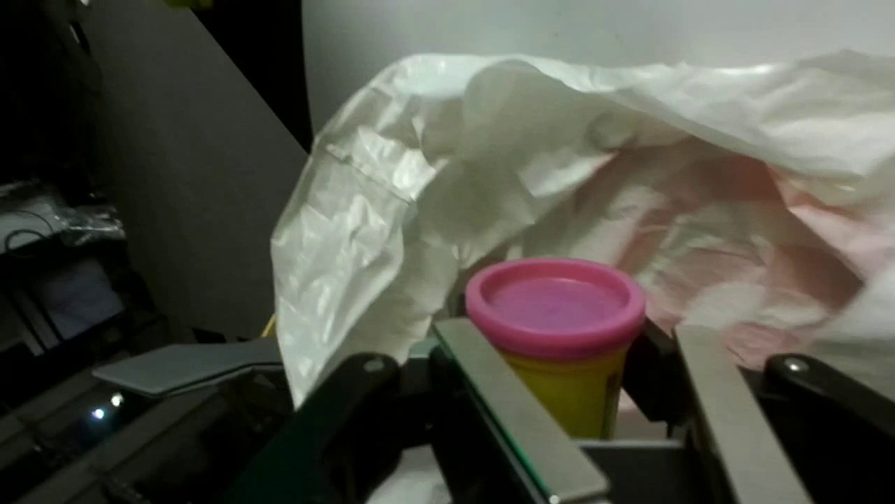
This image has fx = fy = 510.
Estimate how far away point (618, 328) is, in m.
0.131
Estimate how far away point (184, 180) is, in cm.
295.0
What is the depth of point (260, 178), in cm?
252.6
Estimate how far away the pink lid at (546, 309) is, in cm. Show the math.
Real size ≈ 4.9 cm
Opposite edges: (467, 309), (645, 309)
Size in the image = 645 - 467 = 178 px
Depth = focal length · real size / size in the image = 510 · 4.9 / 178 = 14.0 cm
